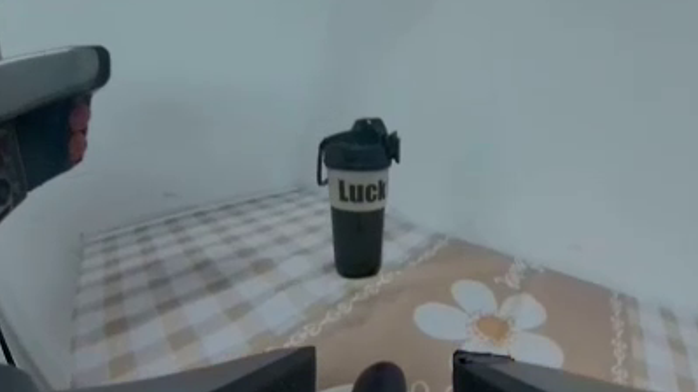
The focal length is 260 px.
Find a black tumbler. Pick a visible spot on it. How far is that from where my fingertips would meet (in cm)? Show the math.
Where the fingertips would meet: at (366, 349), depth ~ 10.7 cm
Black tumbler: at (355, 158), depth ~ 30.7 cm
Ahead = object depth - fingertip depth = 30.7 - 10.7 = 20.0 cm
Right of the fingertips ~ -2.5 cm
Down from the fingertips ~ -13.3 cm
Total distance = sqrt(ahead**2 + right**2 + down**2) = sqrt(20.0**2 + (-2.5)**2 + (-13.3)**2) = 24.1 cm
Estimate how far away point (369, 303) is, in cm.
33.5
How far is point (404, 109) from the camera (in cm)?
55.7
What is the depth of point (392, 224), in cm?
59.1
